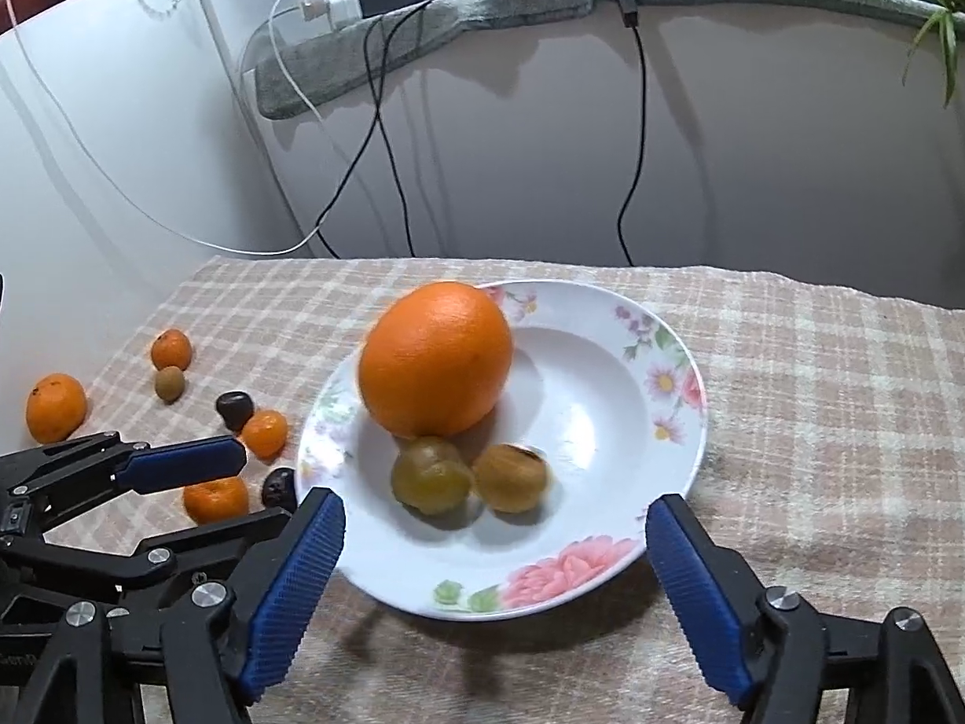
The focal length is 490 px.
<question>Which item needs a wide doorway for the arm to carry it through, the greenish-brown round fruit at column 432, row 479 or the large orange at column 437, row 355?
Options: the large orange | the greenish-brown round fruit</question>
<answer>the large orange</answer>
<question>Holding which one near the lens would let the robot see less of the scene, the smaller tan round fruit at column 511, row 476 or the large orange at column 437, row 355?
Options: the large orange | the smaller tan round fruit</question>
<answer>the large orange</answer>
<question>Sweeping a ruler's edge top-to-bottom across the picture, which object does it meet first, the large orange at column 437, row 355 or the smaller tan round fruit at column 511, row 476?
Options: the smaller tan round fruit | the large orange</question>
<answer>the large orange</answer>
